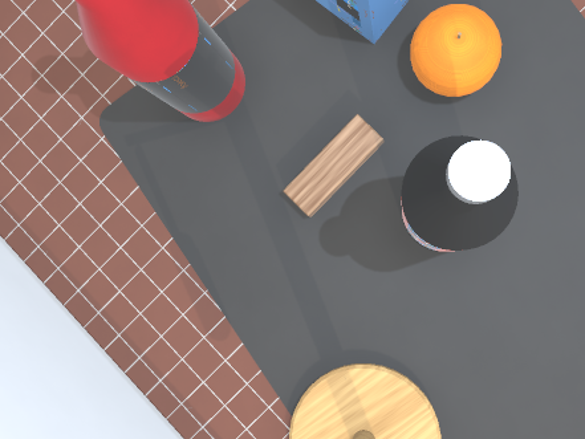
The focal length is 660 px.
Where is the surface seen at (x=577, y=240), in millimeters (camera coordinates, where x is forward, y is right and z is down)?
(595, 261, 19)

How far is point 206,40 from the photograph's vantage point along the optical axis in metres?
0.53

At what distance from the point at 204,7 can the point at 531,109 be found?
331 mm

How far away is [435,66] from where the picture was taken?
562mm

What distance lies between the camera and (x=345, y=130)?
2.012ft

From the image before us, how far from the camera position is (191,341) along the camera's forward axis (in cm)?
65.1

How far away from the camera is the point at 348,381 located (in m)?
0.61

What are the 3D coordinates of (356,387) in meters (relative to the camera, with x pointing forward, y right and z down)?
(0.608, 0.059, 0.156)

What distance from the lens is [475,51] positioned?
1.807 feet

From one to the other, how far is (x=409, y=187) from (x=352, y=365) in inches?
9.57

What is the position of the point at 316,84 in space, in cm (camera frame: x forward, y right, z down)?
(64.3, 2.3, -13.1)

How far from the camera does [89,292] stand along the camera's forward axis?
671 mm

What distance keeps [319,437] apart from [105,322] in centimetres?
24.0

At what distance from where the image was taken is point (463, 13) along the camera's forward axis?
0.56m

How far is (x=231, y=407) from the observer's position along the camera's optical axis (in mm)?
641
